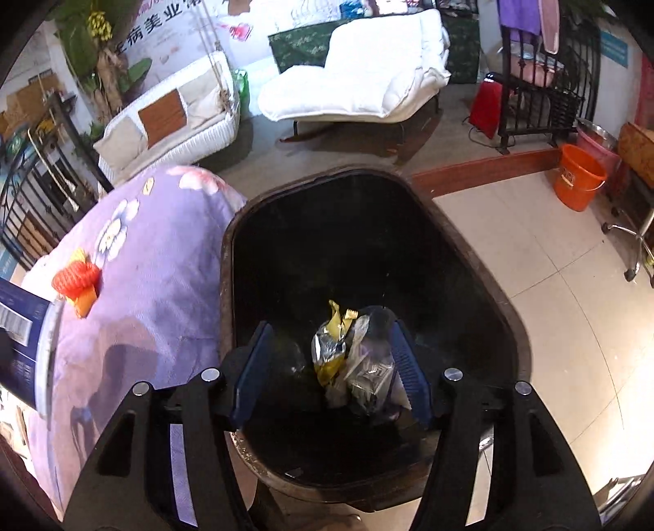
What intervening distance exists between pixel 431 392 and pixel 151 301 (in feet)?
0.668

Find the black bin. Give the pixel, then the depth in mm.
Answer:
(229, 286), 202 mm

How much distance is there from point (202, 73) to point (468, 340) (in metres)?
1.901

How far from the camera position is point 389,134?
1.178 meters

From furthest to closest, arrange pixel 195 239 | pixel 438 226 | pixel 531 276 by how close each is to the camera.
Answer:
pixel 531 276, pixel 195 239, pixel 438 226

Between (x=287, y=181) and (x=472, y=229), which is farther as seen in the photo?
(x=287, y=181)

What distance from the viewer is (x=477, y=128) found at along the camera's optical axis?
43.64 inches

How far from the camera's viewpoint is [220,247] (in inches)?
10.30

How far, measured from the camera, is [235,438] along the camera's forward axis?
122mm

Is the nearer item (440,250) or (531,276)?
(440,250)

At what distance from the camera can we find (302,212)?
29.4 cm

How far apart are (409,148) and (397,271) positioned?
944 millimetres

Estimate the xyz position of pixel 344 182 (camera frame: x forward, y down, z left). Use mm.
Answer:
(277, -94, -14)

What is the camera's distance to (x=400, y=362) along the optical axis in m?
0.097

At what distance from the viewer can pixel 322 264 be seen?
0.364m

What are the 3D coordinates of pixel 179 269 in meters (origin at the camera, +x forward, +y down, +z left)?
(0.198, 0.005, 0.138)

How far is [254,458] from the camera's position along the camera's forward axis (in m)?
0.112

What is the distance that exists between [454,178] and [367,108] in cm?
49.0
